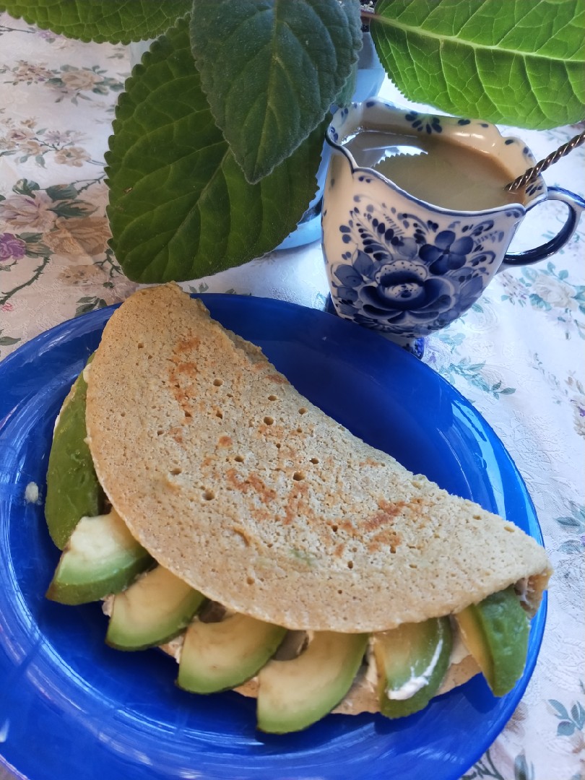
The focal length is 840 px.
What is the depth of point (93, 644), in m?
0.314
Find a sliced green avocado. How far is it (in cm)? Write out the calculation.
Position in the image: (71, 469)
Endpoints: (61, 549), (91, 356)
Size in pixels = sqrt((91 - 61)^2 + (549 - 356)^2) = 195 px
True size ≈ 7.9 cm
Distance = focal length * true size / size in pixels = 840 * 7.9 / 195 = 34.0 cm
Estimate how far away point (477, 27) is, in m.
0.368
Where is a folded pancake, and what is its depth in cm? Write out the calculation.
Position in the image: (276, 487)
Endpoints: (89, 372), (532, 612)
Size in pixels = sqrt((532 - 89)^2 + (612 - 372)^2) = 504 px
True size ≈ 20.3 cm
Distance = focal length * true size / size in pixels = 840 * 20.3 / 504 = 33.8 cm
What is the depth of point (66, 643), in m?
0.311
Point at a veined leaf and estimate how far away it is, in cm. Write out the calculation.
Position in the image: (191, 178)
Endpoints: (136, 66), (235, 264)
Size in pixels = sqrt((235 - 136)^2 + (264 - 66)^2) = 221 px
True size ≈ 9.9 cm
Distance = focal length * true size / size in pixels = 840 * 9.9 / 221 = 37.6 cm
